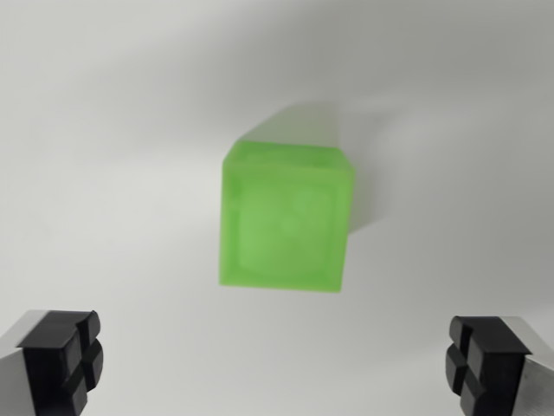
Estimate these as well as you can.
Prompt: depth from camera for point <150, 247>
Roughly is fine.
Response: 24 cm.

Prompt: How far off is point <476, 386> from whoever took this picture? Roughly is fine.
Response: 9 cm.

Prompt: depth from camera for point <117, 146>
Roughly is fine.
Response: 23 cm.

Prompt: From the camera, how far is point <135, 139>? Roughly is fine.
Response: 23 cm.

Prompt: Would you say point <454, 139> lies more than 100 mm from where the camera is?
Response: Yes.

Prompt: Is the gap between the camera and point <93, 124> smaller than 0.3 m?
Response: Yes.

